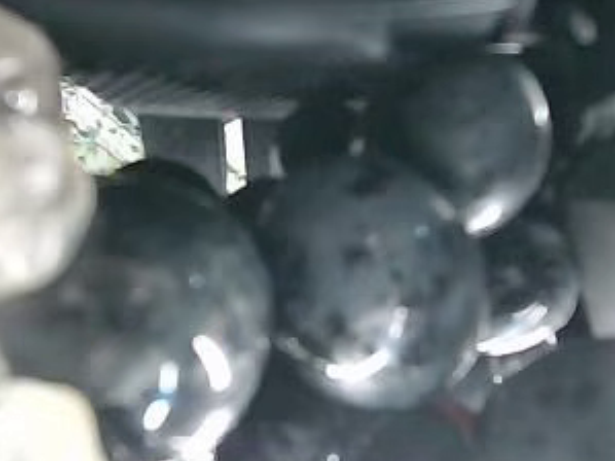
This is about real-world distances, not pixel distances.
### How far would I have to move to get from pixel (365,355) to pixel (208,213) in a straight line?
Close to 2.1 centimeters.

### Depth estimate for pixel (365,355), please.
Estimated at 6.3 centimeters.

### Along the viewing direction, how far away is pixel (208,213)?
Approximately 6.3 centimeters.

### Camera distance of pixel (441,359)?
About 6.6 centimeters from the camera.

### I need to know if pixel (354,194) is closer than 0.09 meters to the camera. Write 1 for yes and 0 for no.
1

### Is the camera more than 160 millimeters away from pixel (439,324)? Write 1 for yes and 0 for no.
0

